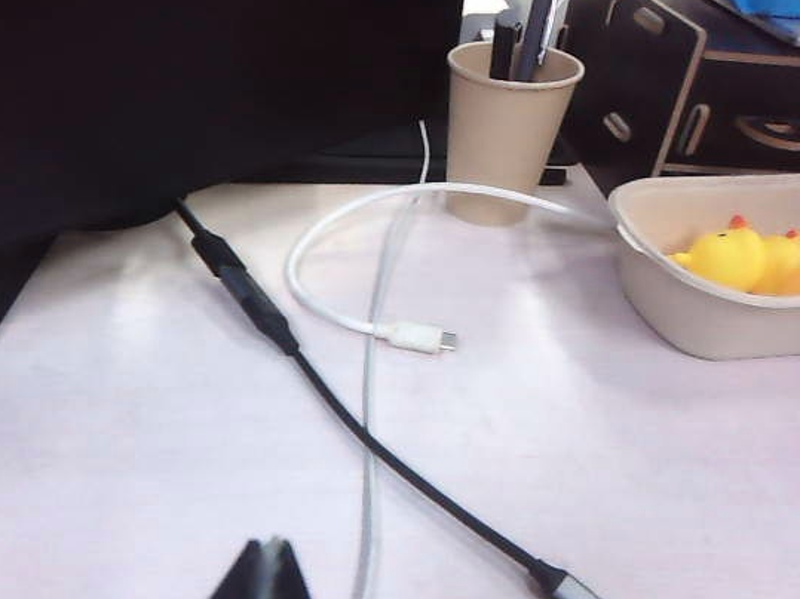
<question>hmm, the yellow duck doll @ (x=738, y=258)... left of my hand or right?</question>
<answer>right</answer>
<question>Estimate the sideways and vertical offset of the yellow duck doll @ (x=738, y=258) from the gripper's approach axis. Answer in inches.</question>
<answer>8.1 to the right, then 2.7 down</answer>
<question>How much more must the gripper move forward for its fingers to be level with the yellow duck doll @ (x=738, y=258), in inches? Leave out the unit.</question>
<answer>9.4</answer>
